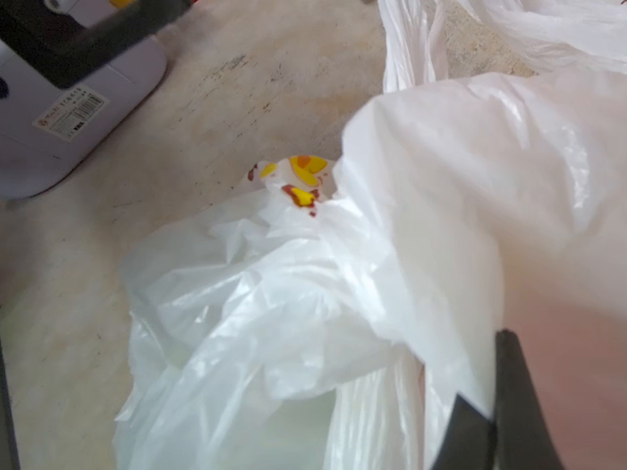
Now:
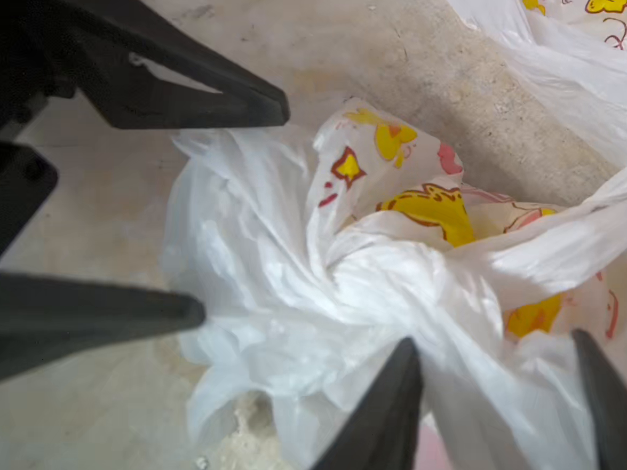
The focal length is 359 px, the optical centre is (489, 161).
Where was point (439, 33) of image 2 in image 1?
[452, 36]
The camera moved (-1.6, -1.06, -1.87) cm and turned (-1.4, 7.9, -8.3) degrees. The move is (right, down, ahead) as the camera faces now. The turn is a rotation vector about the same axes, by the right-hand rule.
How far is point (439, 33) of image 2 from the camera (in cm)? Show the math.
Match in image 1: (452, 36)
Lens distortion: small, but non-square pixels can throw off triangulation
Estimated depth ≈ 35.6 cm
